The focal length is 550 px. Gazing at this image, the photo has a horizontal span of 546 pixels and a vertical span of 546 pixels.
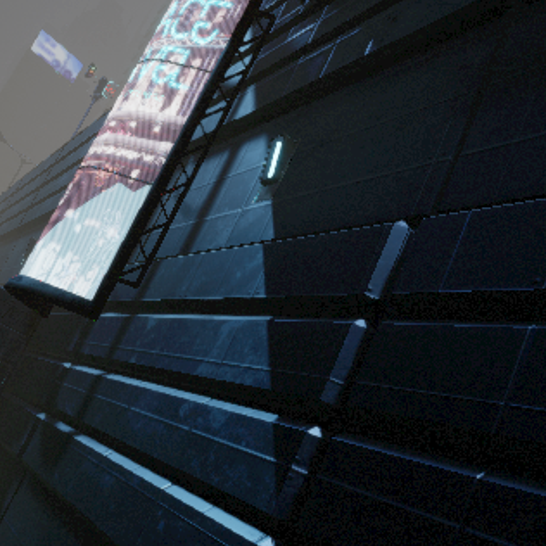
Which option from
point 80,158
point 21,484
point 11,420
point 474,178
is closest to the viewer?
point 474,178

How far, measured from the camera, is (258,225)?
704 centimetres

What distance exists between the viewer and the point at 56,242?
1494 cm

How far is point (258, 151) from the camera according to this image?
326 inches

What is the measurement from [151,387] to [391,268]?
3225 mm

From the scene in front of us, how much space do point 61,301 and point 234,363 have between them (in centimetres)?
390

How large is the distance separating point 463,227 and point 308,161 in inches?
122

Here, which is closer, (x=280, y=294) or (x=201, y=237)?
(x=280, y=294)

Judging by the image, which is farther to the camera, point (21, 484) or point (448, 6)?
point (21, 484)

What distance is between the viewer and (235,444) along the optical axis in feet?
15.2

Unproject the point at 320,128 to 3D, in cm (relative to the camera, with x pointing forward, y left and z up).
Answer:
(725, -55, 170)

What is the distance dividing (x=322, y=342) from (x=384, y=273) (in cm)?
75

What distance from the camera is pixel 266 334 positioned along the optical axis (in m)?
5.22

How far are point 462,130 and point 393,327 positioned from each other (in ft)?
6.98

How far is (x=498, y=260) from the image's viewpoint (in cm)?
383

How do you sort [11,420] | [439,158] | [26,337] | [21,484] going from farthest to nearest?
[26,337] > [11,420] > [21,484] > [439,158]

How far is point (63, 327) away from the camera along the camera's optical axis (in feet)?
32.6

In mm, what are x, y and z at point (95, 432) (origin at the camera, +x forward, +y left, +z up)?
(6795, 2304, -2075)

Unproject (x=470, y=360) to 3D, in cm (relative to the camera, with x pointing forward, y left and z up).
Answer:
(350, -123, -57)

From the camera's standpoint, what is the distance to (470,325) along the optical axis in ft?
12.0

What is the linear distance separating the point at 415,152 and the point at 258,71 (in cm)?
461

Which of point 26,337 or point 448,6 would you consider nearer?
point 448,6

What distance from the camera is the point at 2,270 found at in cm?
1899
